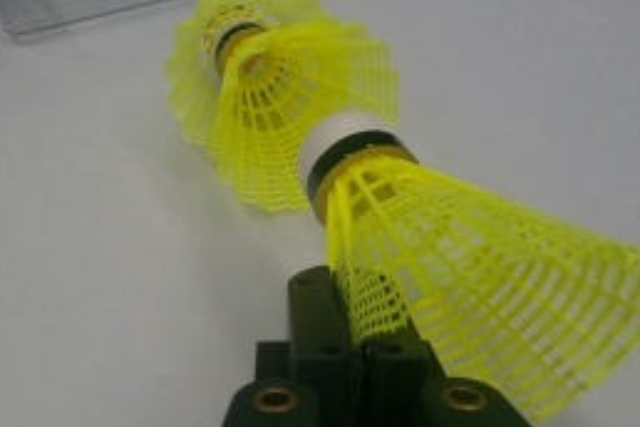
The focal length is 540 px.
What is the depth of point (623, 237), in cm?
19.2
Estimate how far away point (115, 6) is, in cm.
27.4
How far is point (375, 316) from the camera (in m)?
0.088
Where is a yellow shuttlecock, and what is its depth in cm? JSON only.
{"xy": [274, 65], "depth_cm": 20.8}
